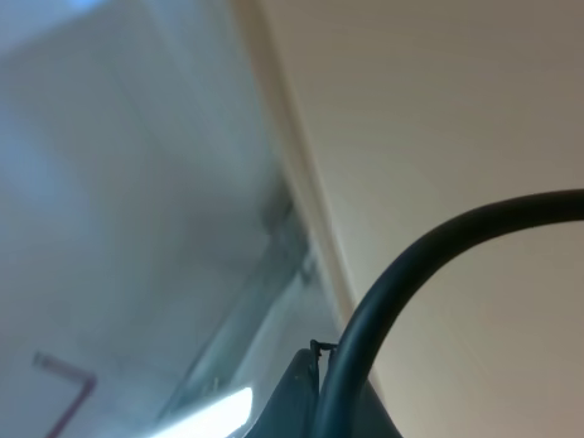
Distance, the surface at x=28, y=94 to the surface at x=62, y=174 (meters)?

0.31 metres

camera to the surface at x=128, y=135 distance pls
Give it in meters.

1.79 metres

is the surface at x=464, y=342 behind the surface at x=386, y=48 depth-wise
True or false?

true

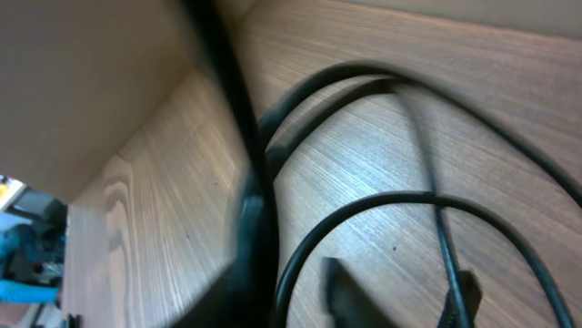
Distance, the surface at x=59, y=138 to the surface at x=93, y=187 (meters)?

0.14 metres

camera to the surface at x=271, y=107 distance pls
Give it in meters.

0.50 metres

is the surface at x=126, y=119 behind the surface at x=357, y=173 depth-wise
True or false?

true

